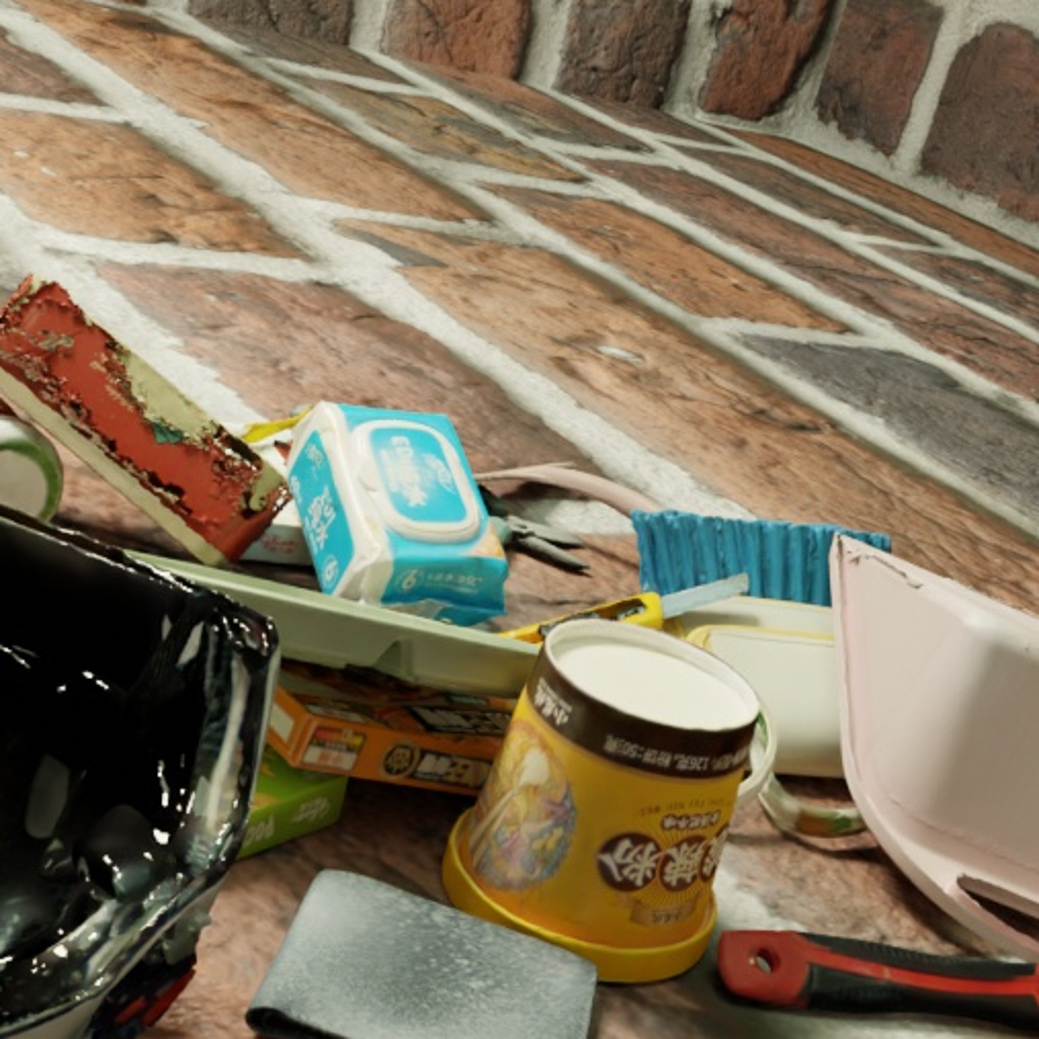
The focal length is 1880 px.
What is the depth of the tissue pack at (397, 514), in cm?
102.0
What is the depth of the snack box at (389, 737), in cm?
84.1
